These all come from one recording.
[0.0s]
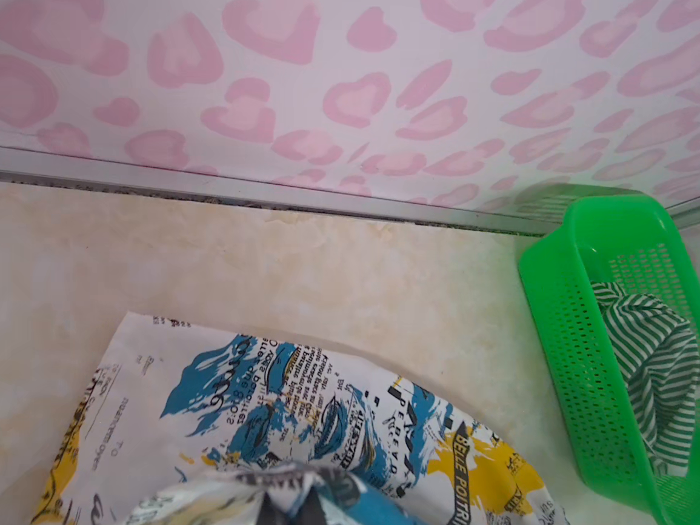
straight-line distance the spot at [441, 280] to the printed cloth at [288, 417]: 0.259 m
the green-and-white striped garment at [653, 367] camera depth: 0.548 m
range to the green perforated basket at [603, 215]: 0.606 m
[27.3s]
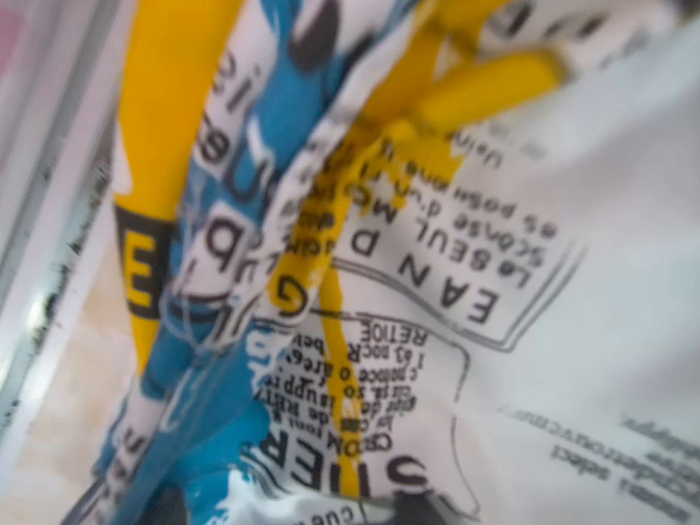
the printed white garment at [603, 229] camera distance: 0.071 m
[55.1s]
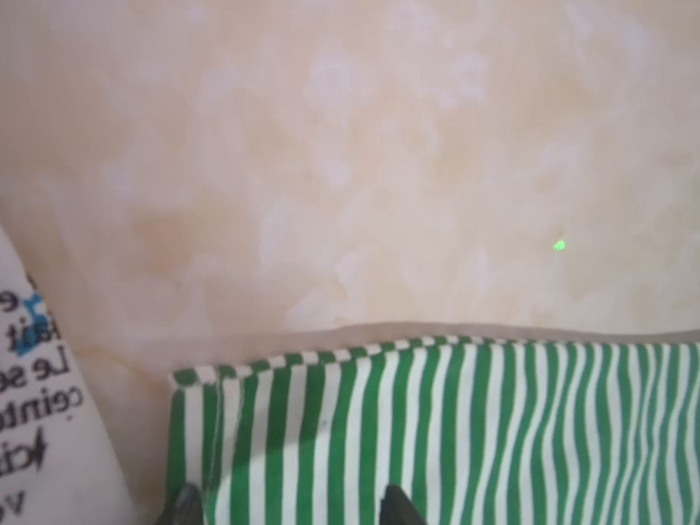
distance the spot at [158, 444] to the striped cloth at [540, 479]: 0.130 m
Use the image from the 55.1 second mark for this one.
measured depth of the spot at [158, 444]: 0.093 m
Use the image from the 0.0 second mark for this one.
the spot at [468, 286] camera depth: 0.543 m
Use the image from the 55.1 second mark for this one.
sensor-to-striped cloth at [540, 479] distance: 0.151 m
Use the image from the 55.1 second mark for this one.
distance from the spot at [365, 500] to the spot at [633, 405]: 0.115 m
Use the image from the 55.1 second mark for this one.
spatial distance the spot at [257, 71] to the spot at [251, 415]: 0.082 m
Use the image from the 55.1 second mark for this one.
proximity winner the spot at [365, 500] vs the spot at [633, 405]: the spot at [365, 500]
